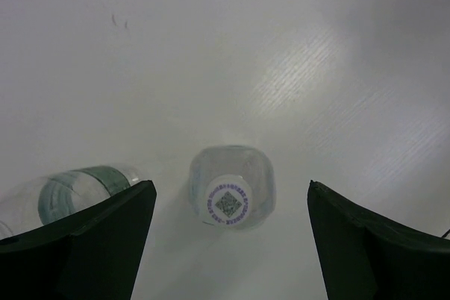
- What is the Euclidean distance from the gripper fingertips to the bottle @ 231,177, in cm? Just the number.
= 3.3
